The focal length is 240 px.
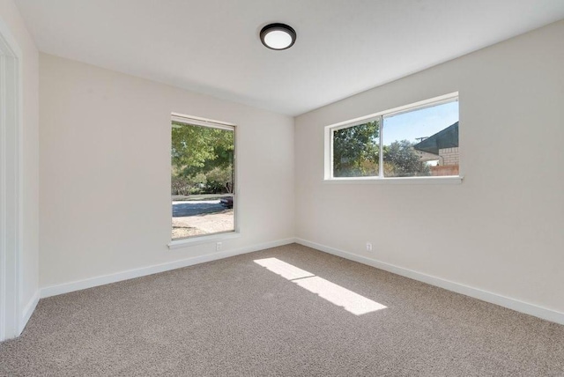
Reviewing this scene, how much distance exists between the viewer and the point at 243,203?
406 centimetres

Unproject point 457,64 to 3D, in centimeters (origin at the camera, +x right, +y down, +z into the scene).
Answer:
(185, -131, 258)

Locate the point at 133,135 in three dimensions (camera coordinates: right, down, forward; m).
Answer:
(-1.82, -0.65, 2.99)

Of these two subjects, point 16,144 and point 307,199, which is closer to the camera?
point 16,144

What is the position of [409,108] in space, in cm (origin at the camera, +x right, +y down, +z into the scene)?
(163, -102, 313)

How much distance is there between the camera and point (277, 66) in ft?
9.04

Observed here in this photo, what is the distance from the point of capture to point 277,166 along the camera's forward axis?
4508 millimetres

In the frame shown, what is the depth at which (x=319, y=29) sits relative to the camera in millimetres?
2115

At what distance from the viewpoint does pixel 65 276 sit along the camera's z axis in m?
2.58

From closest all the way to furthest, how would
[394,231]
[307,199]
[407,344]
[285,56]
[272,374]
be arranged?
1. [272,374]
2. [407,344]
3. [285,56]
4. [394,231]
5. [307,199]

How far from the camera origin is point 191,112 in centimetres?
346

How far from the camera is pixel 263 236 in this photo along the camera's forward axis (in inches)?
171

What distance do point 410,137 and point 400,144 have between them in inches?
5.7

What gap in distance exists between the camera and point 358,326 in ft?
6.57

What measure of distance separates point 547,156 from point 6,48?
4266 mm

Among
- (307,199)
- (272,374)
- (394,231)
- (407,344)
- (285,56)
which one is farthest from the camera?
(307,199)

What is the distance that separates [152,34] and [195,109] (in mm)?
1334

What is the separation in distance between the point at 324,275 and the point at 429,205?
1.50 m

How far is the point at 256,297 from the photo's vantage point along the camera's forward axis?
99.3 inches

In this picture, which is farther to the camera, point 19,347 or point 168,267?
point 168,267

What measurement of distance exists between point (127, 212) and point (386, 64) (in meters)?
3.46

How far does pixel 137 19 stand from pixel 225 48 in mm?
748

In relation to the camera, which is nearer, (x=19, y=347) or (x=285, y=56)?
(x=19, y=347)
